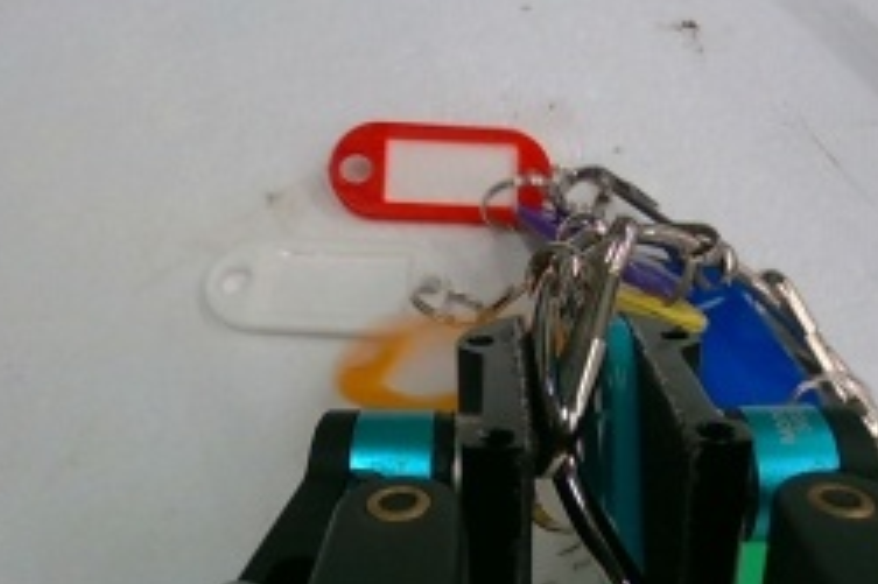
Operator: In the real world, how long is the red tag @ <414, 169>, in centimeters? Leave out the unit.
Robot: 4.1
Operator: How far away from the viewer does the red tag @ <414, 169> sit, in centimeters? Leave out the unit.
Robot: 16.7
